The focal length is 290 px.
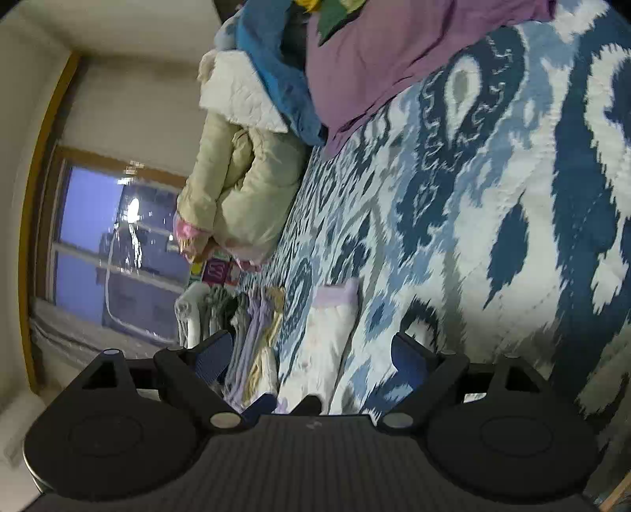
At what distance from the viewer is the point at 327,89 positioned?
1.388 feet

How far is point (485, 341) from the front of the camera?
4.44 inches

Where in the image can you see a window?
[118,252]

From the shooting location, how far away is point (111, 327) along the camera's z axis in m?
1.83

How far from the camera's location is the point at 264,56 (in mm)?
509

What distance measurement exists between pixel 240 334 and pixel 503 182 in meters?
0.55

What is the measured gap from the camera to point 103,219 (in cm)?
174.1

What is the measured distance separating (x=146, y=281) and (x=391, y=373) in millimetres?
2060

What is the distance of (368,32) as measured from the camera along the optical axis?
278 millimetres

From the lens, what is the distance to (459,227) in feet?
0.50

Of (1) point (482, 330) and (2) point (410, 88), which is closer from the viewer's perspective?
(1) point (482, 330)

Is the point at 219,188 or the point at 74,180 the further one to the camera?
the point at 74,180

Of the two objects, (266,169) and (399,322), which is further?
(266,169)

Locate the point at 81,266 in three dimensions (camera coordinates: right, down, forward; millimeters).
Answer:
(-1757, -9, 1743)

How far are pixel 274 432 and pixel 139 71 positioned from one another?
230.8 centimetres

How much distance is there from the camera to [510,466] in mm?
36

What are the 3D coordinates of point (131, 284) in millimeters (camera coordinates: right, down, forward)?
(-1281, 123, 1822)

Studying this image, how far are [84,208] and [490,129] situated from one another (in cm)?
240.5
